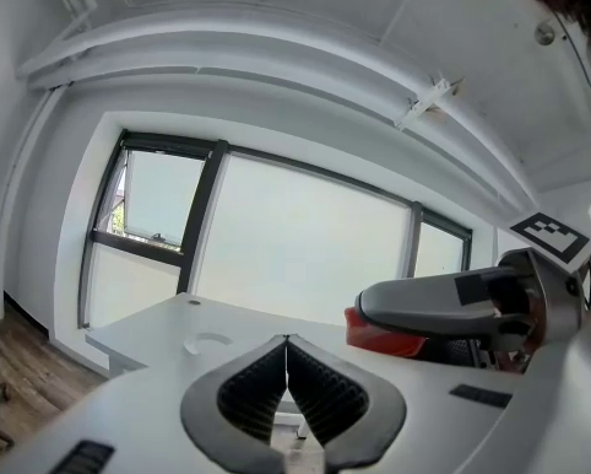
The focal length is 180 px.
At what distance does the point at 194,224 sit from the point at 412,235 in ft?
5.634

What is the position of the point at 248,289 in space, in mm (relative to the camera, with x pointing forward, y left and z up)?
(1254, 333, -370)

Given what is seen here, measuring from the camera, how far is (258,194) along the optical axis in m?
1.321

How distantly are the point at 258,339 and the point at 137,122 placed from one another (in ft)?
5.439

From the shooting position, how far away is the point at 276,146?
119.8 centimetres

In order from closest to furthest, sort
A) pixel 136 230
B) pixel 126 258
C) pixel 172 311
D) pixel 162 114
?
1. pixel 172 311
2. pixel 162 114
3. pixel 126 258
4. pixel 136 230

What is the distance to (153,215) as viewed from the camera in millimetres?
1308

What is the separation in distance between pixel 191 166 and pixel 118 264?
0.970 metres

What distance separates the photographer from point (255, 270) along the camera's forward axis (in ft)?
4.180

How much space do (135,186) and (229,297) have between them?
1268 millimetres

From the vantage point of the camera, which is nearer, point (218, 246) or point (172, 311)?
point (172, 311)

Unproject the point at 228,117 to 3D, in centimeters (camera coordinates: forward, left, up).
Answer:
(97.8, 39.8, 73.3)

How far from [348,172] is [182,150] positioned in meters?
1.272

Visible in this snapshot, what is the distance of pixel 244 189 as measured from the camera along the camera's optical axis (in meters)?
1.306

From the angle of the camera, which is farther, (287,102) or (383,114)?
(287,102)

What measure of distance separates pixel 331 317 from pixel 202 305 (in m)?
0.974

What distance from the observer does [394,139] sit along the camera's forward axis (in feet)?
3.826

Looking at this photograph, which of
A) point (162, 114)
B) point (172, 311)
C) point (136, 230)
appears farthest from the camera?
point (136, 230)

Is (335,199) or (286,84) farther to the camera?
(335,199)

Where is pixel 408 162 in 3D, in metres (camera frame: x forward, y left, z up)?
(1.195, -0.827, 0.542)

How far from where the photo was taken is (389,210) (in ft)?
4.989

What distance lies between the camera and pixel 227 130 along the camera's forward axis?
1.087 metres

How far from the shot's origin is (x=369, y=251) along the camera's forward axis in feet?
4.768
